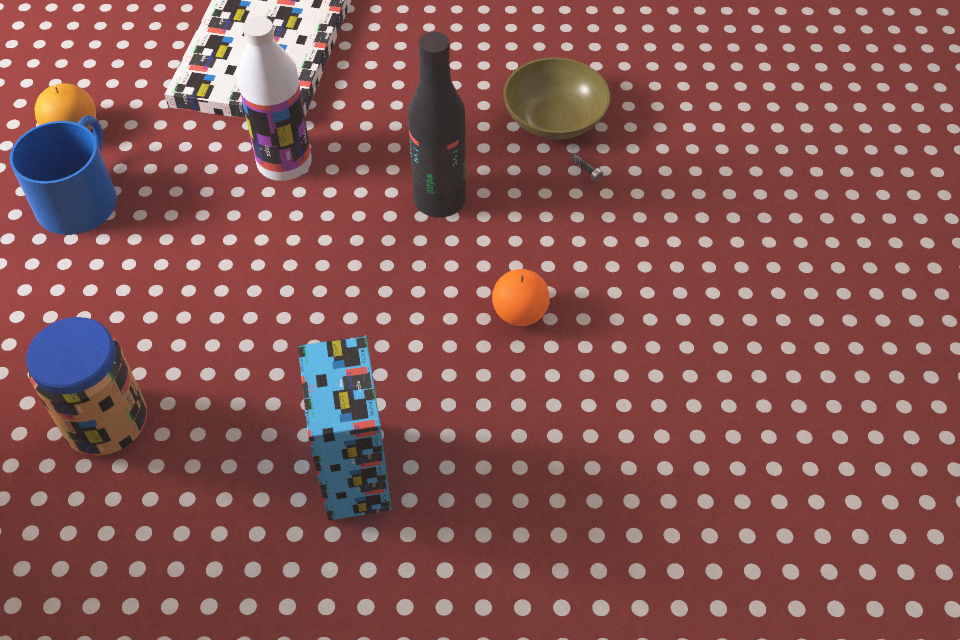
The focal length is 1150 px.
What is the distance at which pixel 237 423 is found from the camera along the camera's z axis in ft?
3.745

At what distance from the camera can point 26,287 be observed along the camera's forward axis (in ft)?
4.058

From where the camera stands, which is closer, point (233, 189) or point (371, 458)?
point (371, 458)

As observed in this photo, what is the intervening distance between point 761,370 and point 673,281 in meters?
0.139

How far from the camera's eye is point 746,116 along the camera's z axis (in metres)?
1.389

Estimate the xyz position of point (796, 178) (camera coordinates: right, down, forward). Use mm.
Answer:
(368, -165, 1332)

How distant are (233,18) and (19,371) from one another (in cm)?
54.1

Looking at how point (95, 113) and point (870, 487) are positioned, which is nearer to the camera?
point (870, 487)

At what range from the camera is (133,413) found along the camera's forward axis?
1.102 meters

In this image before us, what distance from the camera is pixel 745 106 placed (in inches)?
55.09

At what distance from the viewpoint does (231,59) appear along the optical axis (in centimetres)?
141.0

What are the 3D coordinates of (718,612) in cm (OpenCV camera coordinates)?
(21.5, 26.3, 103.1)

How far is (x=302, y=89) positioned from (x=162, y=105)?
17.5 centimetres

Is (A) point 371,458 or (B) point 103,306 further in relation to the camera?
(B) point 103,306

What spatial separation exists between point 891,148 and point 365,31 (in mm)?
668

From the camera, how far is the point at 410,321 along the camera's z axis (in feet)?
3.981

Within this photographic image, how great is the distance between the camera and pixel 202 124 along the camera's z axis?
1.378m

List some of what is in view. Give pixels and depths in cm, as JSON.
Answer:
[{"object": "box", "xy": [344, 427], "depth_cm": 95.4}, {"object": "mug", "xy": [60, 159], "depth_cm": 130.3}]
